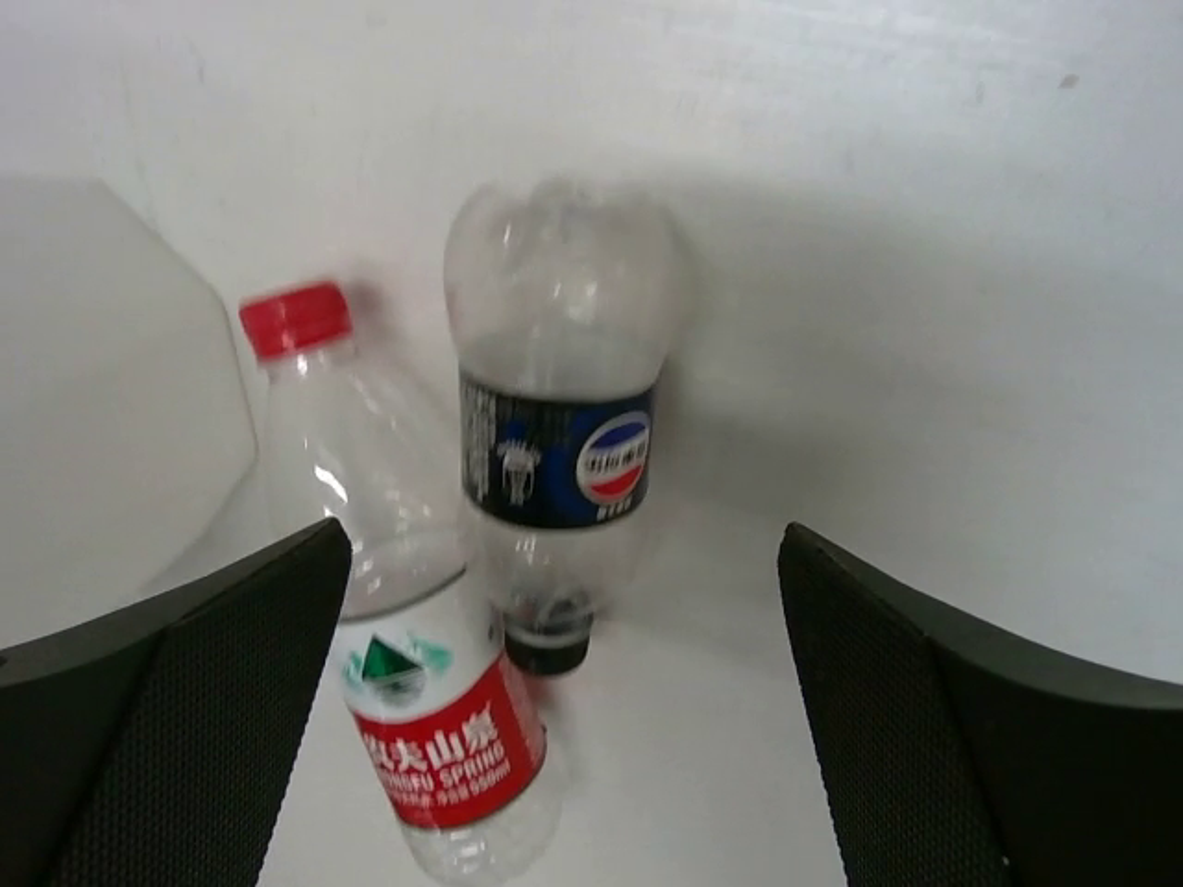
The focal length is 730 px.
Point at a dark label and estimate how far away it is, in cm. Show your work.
Location: (548, 462)
Edges: (464, 448), (647, 462)
Size in the image = √((647 − 464)² + (462 − 448)²) = 184 px
Real size ≈ 5.2 cm
Depth = focal length × real size / size in the image = 730 × 5.2 / 184 = 20.6 cm
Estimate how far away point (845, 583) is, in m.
0.110
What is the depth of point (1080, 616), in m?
0.223
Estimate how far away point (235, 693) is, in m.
0.104
